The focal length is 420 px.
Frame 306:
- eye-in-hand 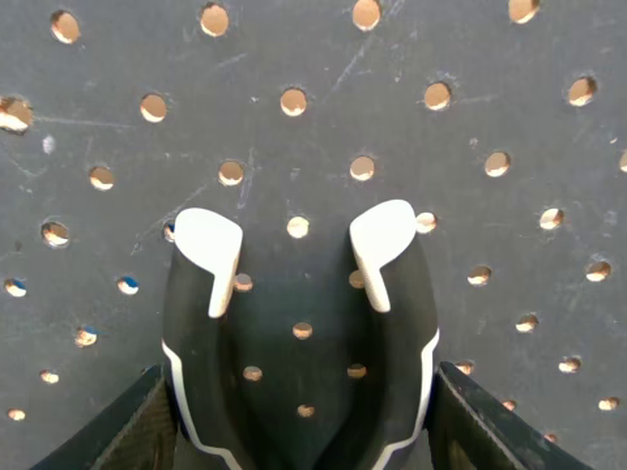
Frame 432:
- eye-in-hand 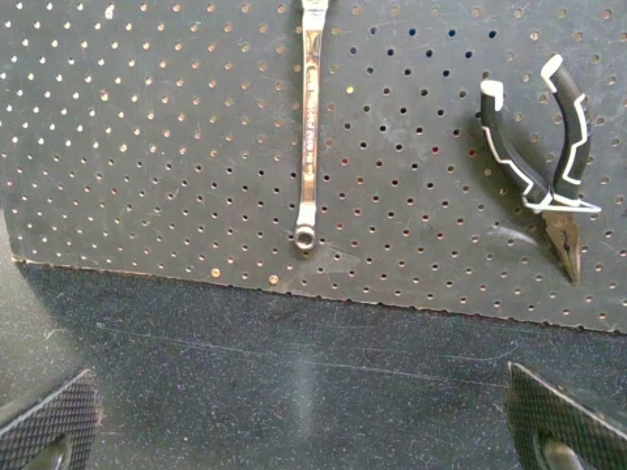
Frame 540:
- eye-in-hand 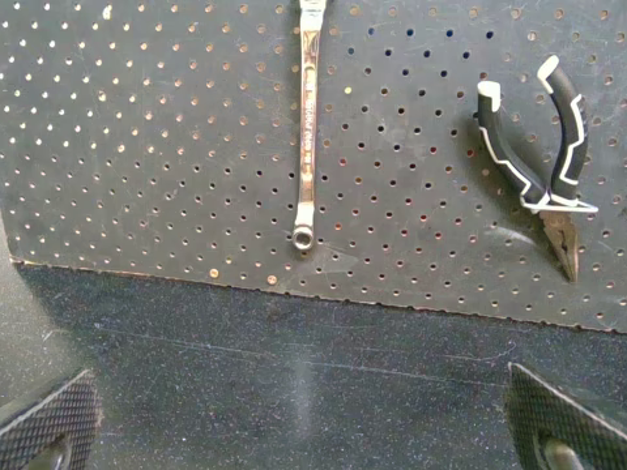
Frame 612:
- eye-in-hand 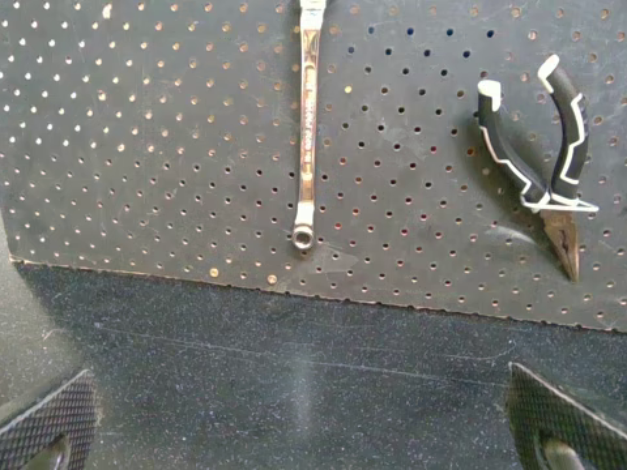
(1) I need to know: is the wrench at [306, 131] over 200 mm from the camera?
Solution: yep
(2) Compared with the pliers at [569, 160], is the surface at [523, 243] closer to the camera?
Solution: nope
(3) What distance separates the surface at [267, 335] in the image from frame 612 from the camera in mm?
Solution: about 324 mm
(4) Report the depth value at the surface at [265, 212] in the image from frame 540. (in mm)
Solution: about 348 mm
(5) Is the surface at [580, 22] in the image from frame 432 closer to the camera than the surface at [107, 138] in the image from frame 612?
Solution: yep
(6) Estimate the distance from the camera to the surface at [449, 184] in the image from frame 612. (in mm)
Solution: about 321 mm
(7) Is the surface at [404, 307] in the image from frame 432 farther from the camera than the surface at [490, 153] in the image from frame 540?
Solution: yep
